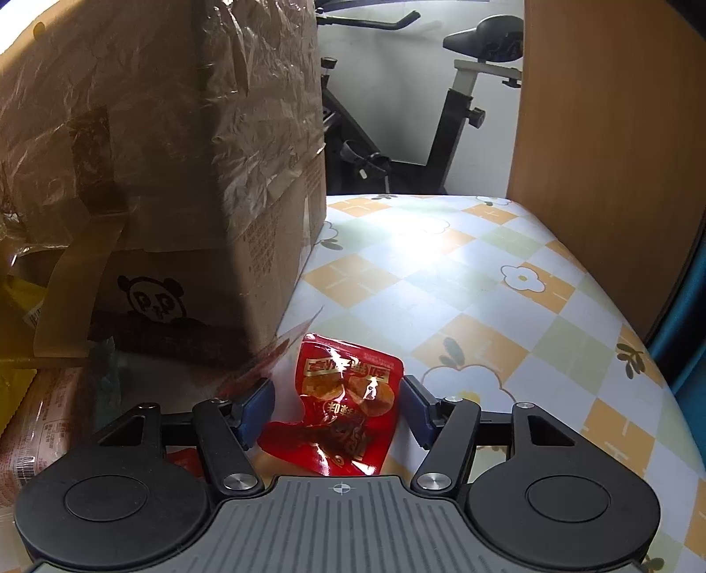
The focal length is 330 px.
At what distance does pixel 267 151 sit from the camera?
0.497 ft

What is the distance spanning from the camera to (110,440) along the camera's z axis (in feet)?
0.213

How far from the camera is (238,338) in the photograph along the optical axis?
163 mm

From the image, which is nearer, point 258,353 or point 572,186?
point 258,353

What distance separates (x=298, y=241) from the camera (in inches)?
9.22

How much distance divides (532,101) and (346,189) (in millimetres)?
537

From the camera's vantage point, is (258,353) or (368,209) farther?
(368,209)

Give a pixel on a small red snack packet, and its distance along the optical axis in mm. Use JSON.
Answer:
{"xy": [346, 407], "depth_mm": 126}

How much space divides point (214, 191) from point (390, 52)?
1225mm

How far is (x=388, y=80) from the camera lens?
39.76 inches

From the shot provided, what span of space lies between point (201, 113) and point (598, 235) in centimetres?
48.9

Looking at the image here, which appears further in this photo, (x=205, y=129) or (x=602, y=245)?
(x=602, y=245)

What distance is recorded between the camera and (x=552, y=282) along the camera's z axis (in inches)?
9.54

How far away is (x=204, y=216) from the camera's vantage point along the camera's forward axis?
119 mm

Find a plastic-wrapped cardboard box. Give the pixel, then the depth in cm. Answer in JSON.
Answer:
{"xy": [176, 154], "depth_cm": 10.2}

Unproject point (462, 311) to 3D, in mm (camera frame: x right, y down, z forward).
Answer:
(83, 3, 217)

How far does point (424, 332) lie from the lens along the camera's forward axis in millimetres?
203

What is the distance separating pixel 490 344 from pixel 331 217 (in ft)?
0.715

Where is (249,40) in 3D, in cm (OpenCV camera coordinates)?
(-4.0, -11.6, 10.4)
